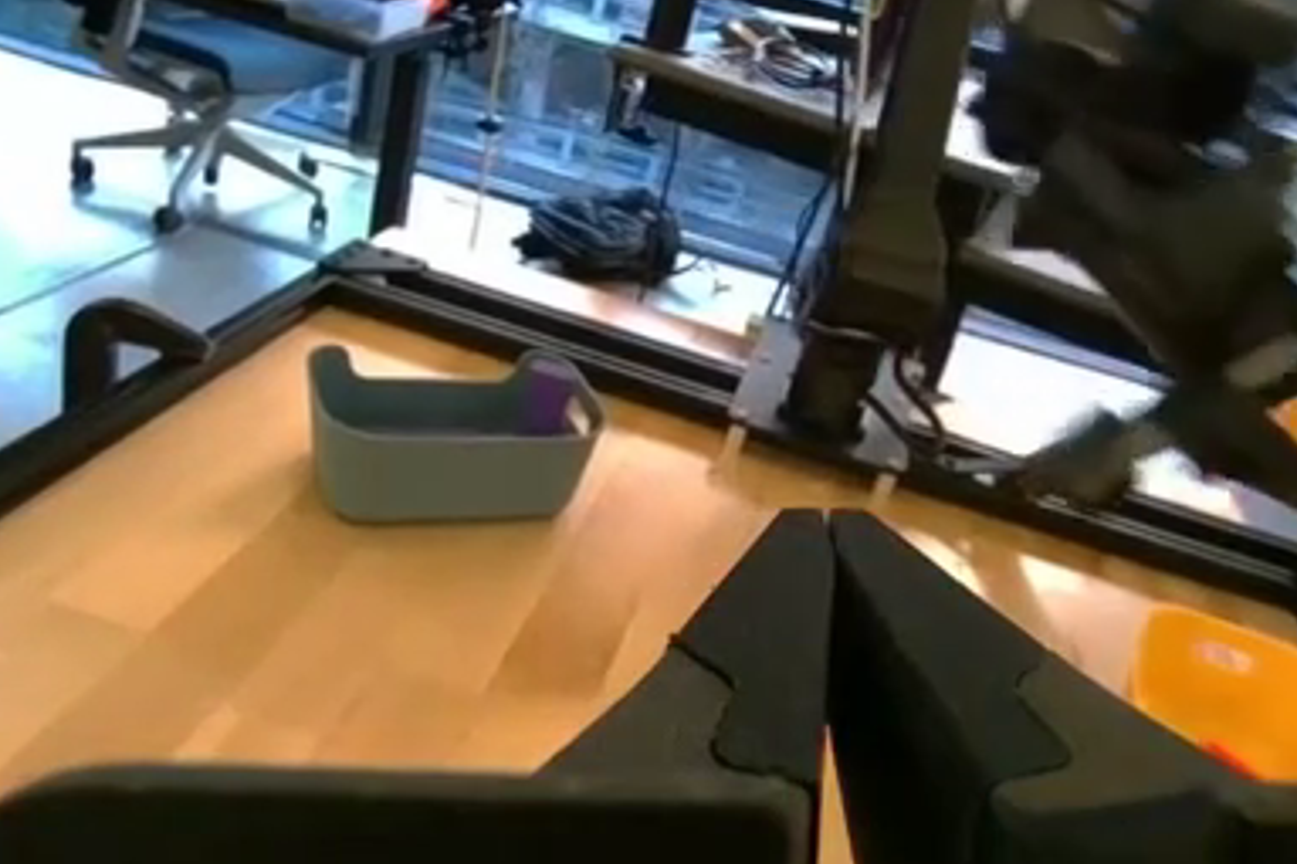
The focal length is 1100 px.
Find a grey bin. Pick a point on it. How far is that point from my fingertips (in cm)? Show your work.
Where the fingertips would meet: pixel (826, 561), depth ≈ 11.0 cm
Grey bin: pixel (438, 448), depth ≈ 56.3 cm
Forward = object depth - fingertip depth = 56.3 - 11.0 = 45.3 cm
Right of the fingertips ≈ -15.7 cm
Down from the fingertips ≈ 2.1 cm
Total distance = √(forward² + right² + down²) = √(45.3² + (-15.7)² + 2.1²) = 48.0 cm
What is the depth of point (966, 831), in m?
0.061
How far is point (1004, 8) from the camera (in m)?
0.601
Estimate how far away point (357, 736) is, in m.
0.450
